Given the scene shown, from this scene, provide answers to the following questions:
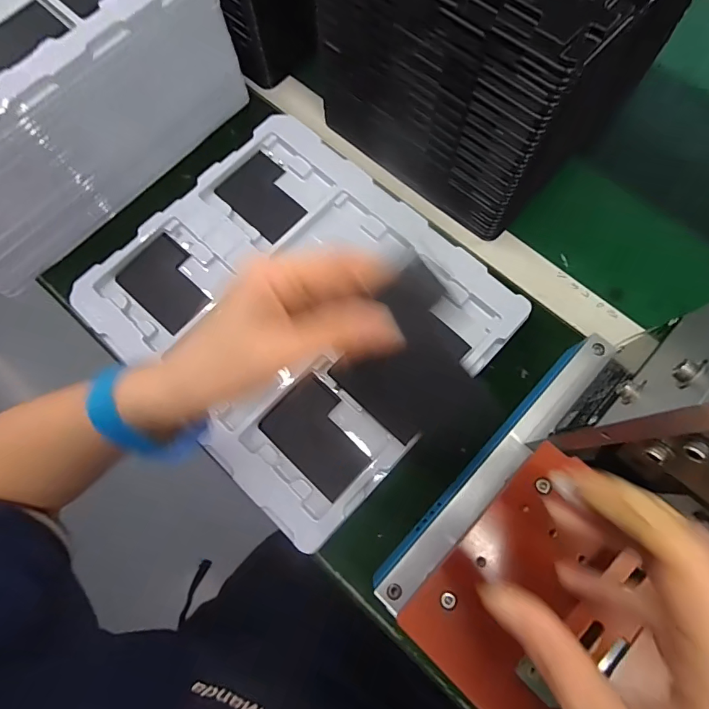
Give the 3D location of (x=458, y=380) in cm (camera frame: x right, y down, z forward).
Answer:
(9.0, 2.2, 38.0)

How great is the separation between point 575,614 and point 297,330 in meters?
0.209

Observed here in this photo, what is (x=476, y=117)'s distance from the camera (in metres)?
0.321

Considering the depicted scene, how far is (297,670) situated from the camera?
1.007 ft

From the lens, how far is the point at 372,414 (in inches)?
14.53

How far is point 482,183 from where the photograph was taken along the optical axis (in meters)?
0.366

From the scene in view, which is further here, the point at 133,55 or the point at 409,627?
the point at 133,55

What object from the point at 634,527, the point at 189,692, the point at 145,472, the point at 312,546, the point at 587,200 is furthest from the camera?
the point at 587,200

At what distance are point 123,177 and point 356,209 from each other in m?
0.230

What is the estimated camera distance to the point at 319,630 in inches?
12.67

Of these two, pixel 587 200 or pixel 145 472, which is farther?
pixel 587 200

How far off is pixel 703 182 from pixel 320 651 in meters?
0.542

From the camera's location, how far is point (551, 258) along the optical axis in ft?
1.375

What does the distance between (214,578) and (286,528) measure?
21.1 centimetres

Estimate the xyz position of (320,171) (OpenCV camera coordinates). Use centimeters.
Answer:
(-3.3, -17.8, 42.8)

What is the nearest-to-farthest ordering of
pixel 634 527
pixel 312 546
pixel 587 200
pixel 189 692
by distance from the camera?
1. pixel 634 527
2. pixel 189 692
3. pixel 312 546
4. pixel 587 200

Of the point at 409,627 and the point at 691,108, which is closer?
the point at 409,627

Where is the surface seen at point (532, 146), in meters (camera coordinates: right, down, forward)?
(0.127, -0.149, 0.315)

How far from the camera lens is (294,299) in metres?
0.215

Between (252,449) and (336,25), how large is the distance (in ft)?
1.143

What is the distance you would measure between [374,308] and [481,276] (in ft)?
0.679

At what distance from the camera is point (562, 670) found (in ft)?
0.505

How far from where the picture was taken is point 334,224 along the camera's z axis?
0.417 metres
